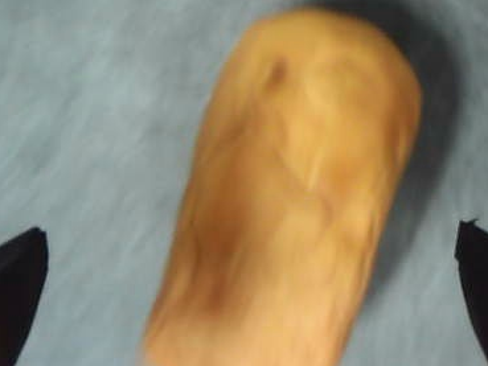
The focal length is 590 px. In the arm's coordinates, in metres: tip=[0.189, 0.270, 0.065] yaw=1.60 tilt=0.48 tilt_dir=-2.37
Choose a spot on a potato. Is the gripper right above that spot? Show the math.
Potato: at (312, 118)
Spot straight below the gripper: (256, 245)
Error right in the image ~ 0.012 m
Error up in the image ~ 0.027 m
Image right, in the arm's axes = (cos(yaw), sin(yaw)) = (cos(1.60), sin(1.60)) = (-0.029, 1.000)
Image up, in the arm's axes = (-sin(yaw), cos(yaw)) = (-1.000, -0.029)
Move = error right * image right + error up * image up = 0.012 * (-0.029, 1.000) + 0.027 * (-1.000, -0.029) = (-0.027, 0.011) m
Target = tip + move = (0.189, 0.270) + (-0.027, 0.011) = (0.162, 0.281) m
Distance to move = sqrt((-0.027)**2 + 0.011**2) = 0.029 m
Lined up (within 0.02 m)? 0.029 >= 0.02, so no
